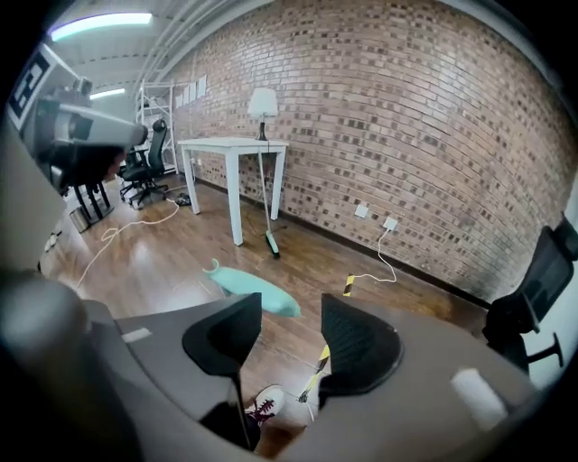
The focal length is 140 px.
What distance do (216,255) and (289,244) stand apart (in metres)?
0.595

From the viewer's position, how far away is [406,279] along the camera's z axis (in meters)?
0.959

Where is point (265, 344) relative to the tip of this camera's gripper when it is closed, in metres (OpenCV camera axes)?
(-0.120, 0.522, 0.439)

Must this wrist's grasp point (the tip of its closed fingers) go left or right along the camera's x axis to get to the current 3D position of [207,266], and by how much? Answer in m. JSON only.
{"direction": "left", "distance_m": 0.579}

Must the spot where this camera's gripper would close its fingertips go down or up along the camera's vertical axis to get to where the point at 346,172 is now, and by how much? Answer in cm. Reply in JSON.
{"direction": "up", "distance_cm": 47.6}

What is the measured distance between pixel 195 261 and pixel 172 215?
839mm

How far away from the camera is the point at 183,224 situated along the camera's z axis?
1.159 m

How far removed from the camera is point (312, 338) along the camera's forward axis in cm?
58.9

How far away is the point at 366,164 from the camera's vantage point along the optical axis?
2.795ft

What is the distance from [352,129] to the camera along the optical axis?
780 millimetres

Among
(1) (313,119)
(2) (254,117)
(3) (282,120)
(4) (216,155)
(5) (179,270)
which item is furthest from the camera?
(4) (216,155)

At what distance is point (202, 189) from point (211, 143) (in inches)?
57.61

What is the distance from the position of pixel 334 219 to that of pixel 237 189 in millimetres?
831

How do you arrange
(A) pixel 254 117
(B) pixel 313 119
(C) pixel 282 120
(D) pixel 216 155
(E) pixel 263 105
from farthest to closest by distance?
(D) pixel 216 155
(A) pixel 254 117
(C) pixel 282 120
(B) pixel 313 119
(E) pixel 263 105

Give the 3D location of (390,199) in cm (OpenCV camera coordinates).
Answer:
(74.2, -21.1, 86.7)

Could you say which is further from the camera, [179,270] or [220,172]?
[220,172]

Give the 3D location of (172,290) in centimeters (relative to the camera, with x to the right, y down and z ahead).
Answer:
(-74.9, 39.2, 65.2)

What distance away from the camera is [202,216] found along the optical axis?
131.5cm

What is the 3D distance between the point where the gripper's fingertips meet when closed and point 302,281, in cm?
83.4

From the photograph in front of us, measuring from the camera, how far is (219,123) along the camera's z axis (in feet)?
4.223

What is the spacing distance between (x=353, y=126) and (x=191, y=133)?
2.352 meters

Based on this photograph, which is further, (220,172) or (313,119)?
(220,172)

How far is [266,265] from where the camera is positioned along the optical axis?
94.5 cm

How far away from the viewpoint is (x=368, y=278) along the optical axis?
95.2 cm

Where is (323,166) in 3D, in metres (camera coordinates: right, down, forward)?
(0.264, -0.493, 1.014)

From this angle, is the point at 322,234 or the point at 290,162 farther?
the point at 322,234

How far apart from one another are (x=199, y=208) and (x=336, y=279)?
5.025 ft
